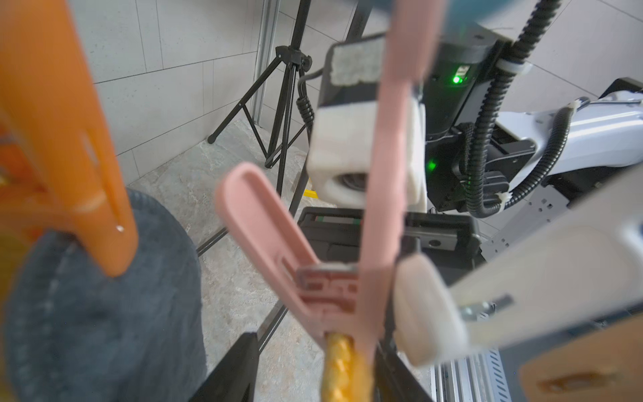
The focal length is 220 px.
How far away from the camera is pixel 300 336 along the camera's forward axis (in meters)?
0.39

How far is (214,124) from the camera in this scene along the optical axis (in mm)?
637

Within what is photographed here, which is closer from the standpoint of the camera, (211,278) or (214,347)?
(214,347)

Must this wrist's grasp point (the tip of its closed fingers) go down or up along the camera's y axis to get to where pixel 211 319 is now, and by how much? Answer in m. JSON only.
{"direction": "down", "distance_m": 0.113}

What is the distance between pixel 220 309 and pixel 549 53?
0.87 metres

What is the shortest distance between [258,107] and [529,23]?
780 mm

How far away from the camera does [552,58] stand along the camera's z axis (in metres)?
0.52

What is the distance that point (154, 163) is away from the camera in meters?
0.50

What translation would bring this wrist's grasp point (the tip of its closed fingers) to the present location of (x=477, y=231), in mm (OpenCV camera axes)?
(94, -39, 32)

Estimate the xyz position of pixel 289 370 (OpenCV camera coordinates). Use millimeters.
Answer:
(-36, 234, 352)

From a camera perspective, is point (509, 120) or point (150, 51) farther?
point (150, 51)

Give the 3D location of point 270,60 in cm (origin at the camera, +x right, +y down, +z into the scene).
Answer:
(-13.4, -44.5, 71.0)

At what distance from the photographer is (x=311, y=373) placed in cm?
36.0

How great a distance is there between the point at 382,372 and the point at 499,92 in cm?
16.3

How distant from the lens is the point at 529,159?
193 mm

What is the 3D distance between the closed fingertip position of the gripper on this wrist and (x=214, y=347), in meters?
0.32

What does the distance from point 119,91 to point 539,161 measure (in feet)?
1.85

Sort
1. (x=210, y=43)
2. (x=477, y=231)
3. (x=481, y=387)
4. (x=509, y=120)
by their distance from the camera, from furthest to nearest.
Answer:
(x=210, y=43), (x=481, y=387), (x=509, y=120), (x=477, y=231)

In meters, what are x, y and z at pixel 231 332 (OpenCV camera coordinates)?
(-0.130, 0.182, 0.360)

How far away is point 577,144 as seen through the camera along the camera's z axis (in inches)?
8.39

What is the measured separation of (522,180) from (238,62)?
0.66 m

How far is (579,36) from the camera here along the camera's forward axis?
1.605 feet

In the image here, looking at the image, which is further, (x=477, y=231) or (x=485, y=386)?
(x=485, y=386)

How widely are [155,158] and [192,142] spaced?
112 millimetres

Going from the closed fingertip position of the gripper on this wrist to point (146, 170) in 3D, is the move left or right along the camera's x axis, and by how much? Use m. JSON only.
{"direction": "left", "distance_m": 0.364}

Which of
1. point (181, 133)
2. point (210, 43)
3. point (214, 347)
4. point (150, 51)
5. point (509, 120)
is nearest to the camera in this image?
point (509, 120)

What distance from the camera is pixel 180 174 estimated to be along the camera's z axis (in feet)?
1.74
